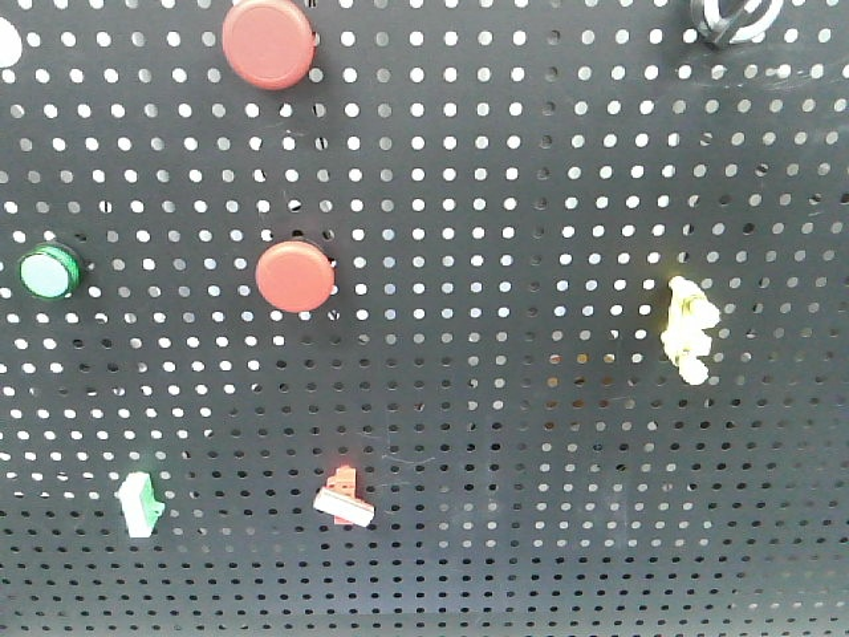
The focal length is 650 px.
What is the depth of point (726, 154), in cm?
32.9
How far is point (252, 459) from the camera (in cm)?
40.5
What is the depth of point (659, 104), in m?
0.318
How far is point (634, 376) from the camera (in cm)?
38.7
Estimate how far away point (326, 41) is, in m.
0.301
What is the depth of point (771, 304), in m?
0.367
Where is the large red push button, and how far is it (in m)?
(271, 45), 0.280 m
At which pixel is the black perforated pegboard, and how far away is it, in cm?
(486, 317), 36.7 cm
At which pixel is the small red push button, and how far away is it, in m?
(293, 276), 0.326 m
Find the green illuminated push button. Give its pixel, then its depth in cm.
(49, 271), 33.3 cm
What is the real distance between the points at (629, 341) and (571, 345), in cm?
3.4
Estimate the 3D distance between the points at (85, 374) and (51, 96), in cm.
15.4
